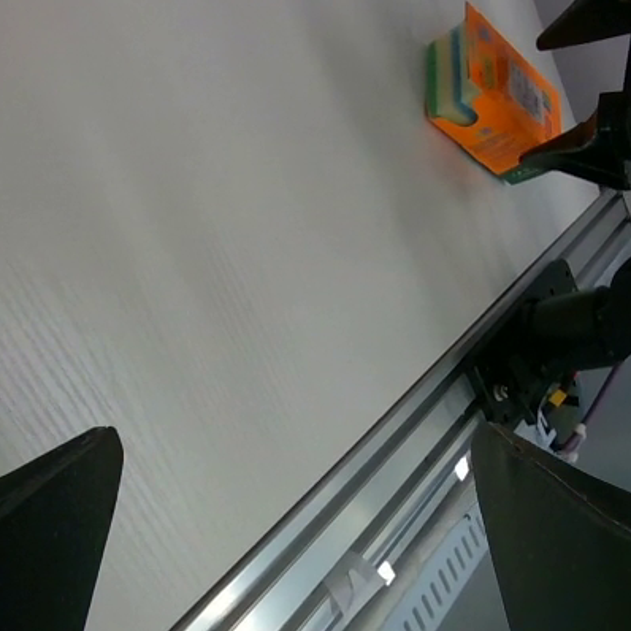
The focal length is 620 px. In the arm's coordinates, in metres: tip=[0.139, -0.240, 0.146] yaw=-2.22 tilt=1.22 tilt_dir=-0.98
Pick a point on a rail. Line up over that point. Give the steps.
Rail: at (378, 504)
Spot straight below the gripper: (73, 465)
Gap right in the picture ≈ 0.188 m
Gap up in the picture ≈ -0.016 m
Picture right, in the arm's axes = (cos(yaw), sin(yaw)) = (cos(-2.22), sin(-2.22)) = (-0.605, -0.797)
Picture up, in the arm's axes = (-sin(yaw), cos(yaw)) = (0.797, -0.605)
Move = gap right × picture right + gap up × picture up = 0.188 × (-0.605, -0.797) + (-0.016) × (0.797, -0.605) = (-0.126, -0.140) m
Target = tip + move = (0.139, -0.240) + (-0.126, -0.140) = (0.013, -0.380) m
Length of the move = √((-0.126)² + (-0.140)²) = 0.188 m
Lined up before moving (within 0.02 m)? 0.188 ≥ 0.02, so no
